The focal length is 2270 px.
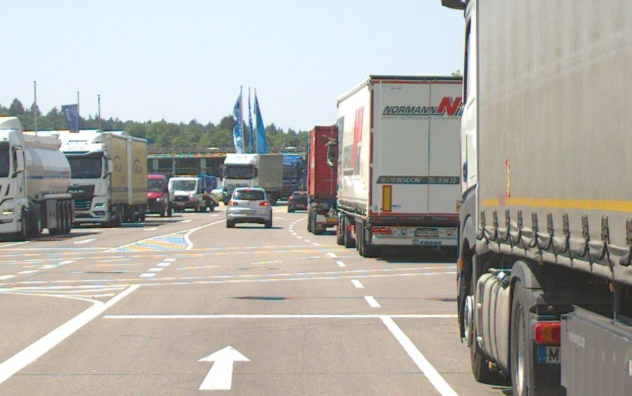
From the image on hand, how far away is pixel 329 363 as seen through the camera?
802 inches

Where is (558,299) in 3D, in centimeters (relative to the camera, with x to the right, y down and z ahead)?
(146, 61, 1363)

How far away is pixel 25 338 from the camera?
23.9 metres

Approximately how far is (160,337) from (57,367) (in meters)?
4.05

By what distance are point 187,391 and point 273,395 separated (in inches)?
32.6

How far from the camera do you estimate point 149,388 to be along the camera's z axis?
1795cm

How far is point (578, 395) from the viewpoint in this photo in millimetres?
13670

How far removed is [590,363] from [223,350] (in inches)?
353

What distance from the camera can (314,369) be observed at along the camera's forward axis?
20021 millimetres

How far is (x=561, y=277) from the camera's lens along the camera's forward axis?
1387 centimetres

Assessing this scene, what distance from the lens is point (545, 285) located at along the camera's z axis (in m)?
14.2

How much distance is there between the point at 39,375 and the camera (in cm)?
1923

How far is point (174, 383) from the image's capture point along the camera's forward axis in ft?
61.0

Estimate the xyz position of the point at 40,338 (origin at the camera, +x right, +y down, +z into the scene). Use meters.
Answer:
(-2.91, 1.47, 23.90)

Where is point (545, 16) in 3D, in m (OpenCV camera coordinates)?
(1.41, -1.10, 13.91)
